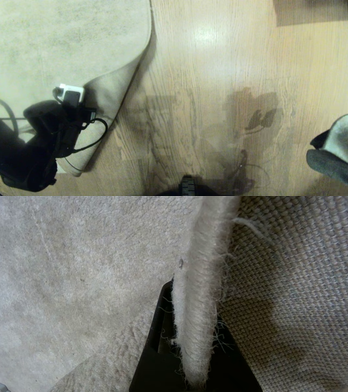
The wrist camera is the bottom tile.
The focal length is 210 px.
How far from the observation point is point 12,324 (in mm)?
418

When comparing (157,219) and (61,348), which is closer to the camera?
(157,219)

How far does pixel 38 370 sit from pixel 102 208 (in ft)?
1.37

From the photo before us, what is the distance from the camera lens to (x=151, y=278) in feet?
0.75

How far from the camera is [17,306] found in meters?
0.38

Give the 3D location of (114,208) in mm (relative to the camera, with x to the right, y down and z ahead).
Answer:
(-59, -85, 212)

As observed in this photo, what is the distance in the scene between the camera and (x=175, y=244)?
199 mm

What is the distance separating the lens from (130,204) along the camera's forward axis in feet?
0.67

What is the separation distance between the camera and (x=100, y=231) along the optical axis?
0.758ft

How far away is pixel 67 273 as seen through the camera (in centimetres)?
28.2

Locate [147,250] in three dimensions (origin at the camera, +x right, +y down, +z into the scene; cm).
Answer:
(-2.7, -4.4, 21.6)

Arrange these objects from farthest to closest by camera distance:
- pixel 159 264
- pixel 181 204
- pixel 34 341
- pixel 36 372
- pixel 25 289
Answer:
pixel 36 372 > pixel 34 341 > pixel 25 289 > pixel 159 264 > pixel 181 204

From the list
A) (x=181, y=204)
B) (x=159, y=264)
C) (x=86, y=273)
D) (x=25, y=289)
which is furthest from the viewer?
(x=25, y=289)

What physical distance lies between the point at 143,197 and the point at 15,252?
24.4 cm

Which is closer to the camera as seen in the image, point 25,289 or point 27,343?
point 25,289

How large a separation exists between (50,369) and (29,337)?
0.08 m

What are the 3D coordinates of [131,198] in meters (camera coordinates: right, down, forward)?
(-0.040, -0.089, 0.201)

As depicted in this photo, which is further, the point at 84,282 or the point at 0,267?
the point at 0,267

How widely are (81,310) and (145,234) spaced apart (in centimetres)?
16.0

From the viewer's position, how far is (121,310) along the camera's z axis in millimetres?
268

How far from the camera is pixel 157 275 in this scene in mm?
224

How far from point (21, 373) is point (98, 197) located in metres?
0.51

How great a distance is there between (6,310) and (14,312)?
2.6 cm
